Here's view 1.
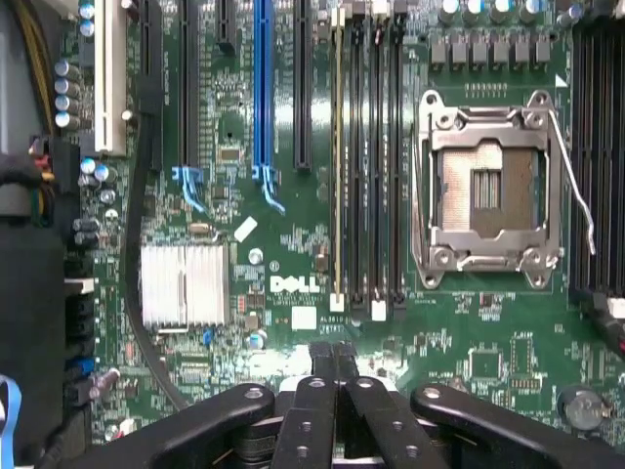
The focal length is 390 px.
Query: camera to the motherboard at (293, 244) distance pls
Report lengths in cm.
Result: 20.8
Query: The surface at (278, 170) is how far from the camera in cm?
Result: 20.8
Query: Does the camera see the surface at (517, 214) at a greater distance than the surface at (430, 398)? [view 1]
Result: yes
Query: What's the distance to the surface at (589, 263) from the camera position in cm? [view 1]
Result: 19.6
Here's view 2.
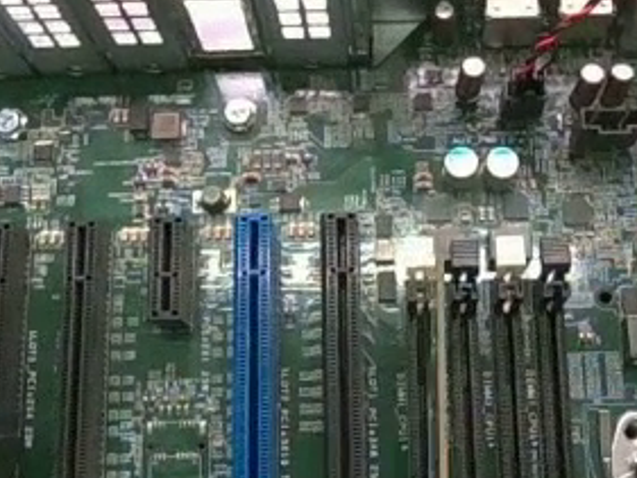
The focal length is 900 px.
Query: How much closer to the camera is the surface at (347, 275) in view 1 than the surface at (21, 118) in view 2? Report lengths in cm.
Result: 3.5
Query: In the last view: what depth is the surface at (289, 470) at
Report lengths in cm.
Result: 20.6
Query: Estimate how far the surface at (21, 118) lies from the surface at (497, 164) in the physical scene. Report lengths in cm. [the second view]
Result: 12.2
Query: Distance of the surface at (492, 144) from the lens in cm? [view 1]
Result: 19.8
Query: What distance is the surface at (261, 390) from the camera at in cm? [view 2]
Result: 20.4
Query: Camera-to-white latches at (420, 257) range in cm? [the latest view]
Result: 20.0
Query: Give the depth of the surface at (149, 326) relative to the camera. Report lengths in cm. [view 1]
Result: 21.0
